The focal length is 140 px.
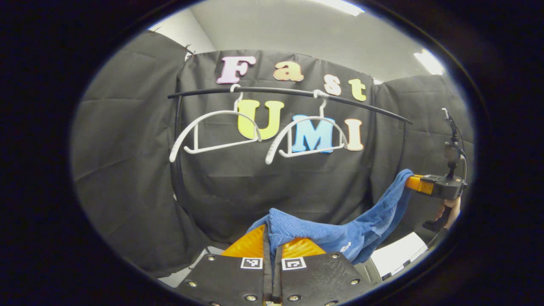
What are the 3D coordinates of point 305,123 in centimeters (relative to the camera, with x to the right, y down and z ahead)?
(26.5, -28.5, 100.2)

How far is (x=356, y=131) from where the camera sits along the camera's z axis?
40.08 inches

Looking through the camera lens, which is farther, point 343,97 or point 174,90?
point 343,97

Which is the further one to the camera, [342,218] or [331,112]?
[342,218]

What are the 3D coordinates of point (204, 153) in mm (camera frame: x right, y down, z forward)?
(-453, -17, 839)

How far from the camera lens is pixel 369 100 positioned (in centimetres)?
102.3

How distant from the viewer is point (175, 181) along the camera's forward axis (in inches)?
31.64

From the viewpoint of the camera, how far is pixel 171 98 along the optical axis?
0.356m

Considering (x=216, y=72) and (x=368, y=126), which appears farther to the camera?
(x=368, y=126)

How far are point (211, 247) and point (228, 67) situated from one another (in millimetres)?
1869

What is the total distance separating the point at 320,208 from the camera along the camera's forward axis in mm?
1060

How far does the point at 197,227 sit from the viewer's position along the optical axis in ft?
3.006

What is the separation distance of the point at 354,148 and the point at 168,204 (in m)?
1.556

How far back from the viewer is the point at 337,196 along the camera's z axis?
107.4 cm

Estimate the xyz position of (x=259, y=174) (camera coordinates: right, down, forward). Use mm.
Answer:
(-89, 153, 946)

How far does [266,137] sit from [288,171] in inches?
13.09

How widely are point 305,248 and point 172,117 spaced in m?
1.085

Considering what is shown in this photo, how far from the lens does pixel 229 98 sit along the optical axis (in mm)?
894

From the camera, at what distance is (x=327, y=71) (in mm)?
946

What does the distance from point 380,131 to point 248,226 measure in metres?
1.541

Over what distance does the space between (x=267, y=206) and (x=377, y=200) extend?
3.196 ft

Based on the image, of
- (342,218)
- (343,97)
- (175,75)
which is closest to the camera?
(175,75)

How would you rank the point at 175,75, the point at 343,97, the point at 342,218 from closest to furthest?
the point at 175,75
the point at 343,97
the point at 342,218
